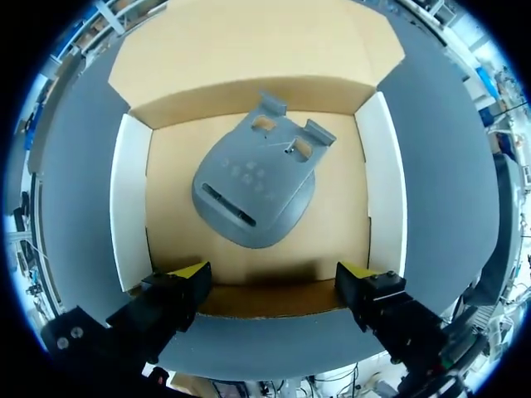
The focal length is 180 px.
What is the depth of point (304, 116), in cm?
13.2
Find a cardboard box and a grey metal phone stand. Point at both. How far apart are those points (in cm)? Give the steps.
Cardboard box: pixel (131, 208), depth ≈ 10.8 cm
Grey metal phone stand: pixel (253, 186), depth ≈ 11.2 cm
Gap in the image plane ≈ 10.4 cm
Depth gap = 11.2 - 10.8 = 0.4 cm
Total distance = √(gap in the image plane² + depth gap²) = √(10.4² + 0.4²) = 10.4 cm
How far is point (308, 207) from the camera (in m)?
0.129
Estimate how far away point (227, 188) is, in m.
0.112
